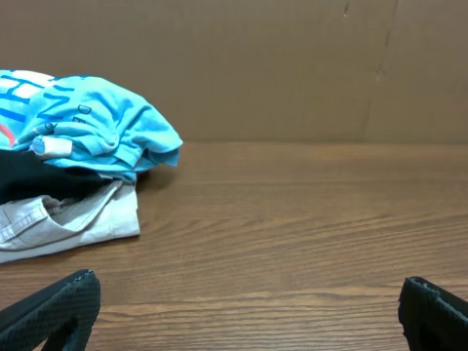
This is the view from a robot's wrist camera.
### Please estimate how far the blue T-shirt at (x=26, y=107) lies ahead of the gripper tips along its pointing axis. Report lengths in centimetres. Number only.
28.5

### State the lateral offset of the blue T-shirt at (x=26, y=107) with respect to the gripper tips. Report lengths in centimetres. Number only. Positive means right.
-25.8

